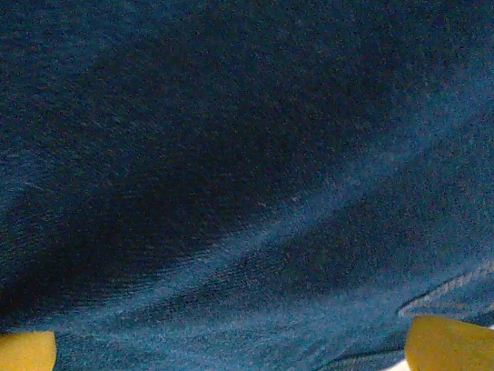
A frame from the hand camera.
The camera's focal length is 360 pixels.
### Along the approach direction, how far is the denim located at [231, 280] past the fingertips?
~20 mm

### to point at the denim located at [231, 280] how must the gripper move in left right and up down
right by 1 mm, up by 2 mm

